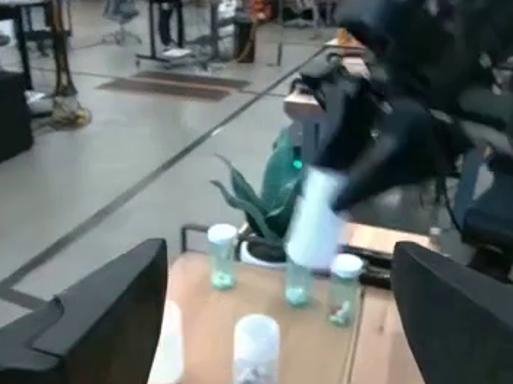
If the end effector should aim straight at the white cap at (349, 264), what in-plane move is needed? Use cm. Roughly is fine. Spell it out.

Right eight centimetres and down fifteen centimetres

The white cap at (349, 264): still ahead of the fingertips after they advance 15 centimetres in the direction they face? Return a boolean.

True

